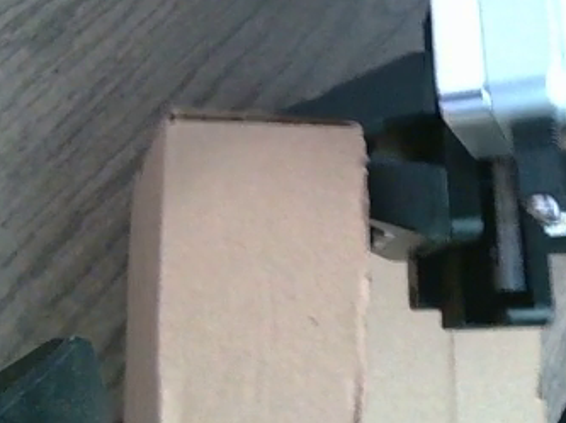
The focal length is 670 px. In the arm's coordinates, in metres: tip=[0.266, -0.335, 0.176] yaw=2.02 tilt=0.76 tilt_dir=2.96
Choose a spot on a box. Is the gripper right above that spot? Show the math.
Box: at (299, 403)
Going straight down, the gripper lands at: (209, 325)
Gap right in the picture ≈ 0.020 m
Gap up in the picture ≈ -0.018 m
Picture right, in the arm's axes = (cos(yaw), sin(yaw)) = (cos(2.02), sin(2.02)) = (-0.434, 0.901)
Picture up, in the arm's axes = (-sin(yaw), cos(yaw)) = (-0.901, -0.434)
Move = gap right × picture right + gap up × picture up = 0.020 × (-0.434, 0.901) + (-0.018) × (-0.901, -0.434) = (0.008, 0.026) m
Target = tip + move = (0.266, -0.335) + (0.008, 0.026) = (0.274, -0.309) m
Length of the move = √(0.008² + 0.026²) = 0.027 m
Lined up (within 0.02 m)? 0.027 ≥ 0.02, so no
